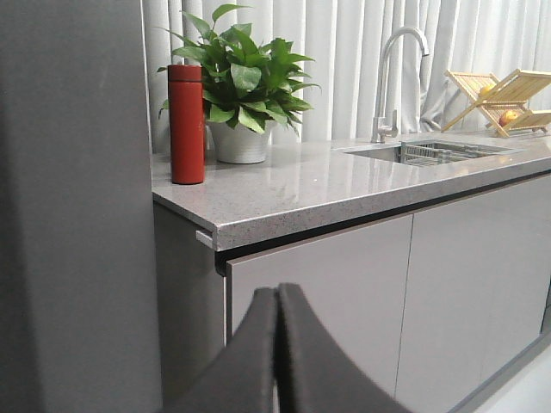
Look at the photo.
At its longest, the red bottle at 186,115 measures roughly 22.8 cm.
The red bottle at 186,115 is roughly 6.6 cm across.
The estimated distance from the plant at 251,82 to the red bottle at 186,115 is 20.1 cm.
